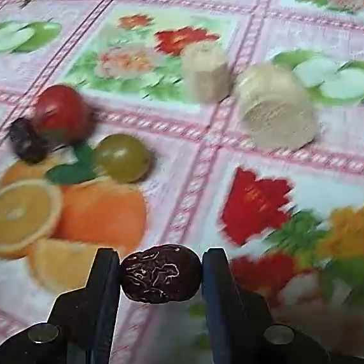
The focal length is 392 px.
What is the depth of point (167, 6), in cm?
27.9
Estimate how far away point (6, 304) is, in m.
0.16
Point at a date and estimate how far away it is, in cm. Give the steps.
Location: (161, 274)
Endpoints: (158, 245), (163, 303)
Span in the image = sqrt((163 - 158)^2 + (303 - 245)^2) = 58 px
True span: about 1.8 cm
Depth = focal length * true span / span in the image = 392 * 1.8 / 58 = 12.2 cm
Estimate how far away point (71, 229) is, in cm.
17.7
